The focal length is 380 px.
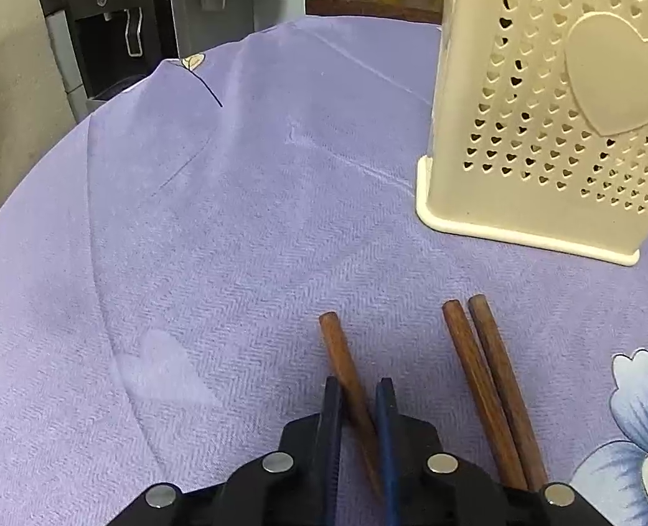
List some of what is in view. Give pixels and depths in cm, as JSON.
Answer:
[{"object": "single chopstick", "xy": [352, 381], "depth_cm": 12.6}, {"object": "cream utensil holder", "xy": [594, 95], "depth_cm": 10.4}, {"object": "purple tablecloth", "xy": [208, 238], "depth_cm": 17.4}]

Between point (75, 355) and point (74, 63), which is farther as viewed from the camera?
point (74, 63)

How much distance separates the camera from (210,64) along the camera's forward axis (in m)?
0.319

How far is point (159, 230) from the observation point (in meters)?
0.180

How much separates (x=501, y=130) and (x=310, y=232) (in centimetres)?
9.4

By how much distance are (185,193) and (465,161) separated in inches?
5.62

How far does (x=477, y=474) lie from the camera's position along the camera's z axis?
0.219 feet

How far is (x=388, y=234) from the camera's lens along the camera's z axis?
0.173m

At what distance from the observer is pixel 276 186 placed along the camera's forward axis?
0.646 feet

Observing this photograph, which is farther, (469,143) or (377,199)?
(377,199)

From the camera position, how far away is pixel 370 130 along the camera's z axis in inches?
9.12

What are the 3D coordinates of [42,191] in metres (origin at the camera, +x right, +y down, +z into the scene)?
(-0.201, -0.054, 0.215)

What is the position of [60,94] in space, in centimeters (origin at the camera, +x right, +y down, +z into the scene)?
(-60.9, -39.4, 66.2)

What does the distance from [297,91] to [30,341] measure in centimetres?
24.0

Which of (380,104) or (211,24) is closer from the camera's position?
(380,104)

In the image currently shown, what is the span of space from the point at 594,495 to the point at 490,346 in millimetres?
73

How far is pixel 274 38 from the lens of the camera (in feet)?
1.150

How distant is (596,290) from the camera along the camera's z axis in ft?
0.492
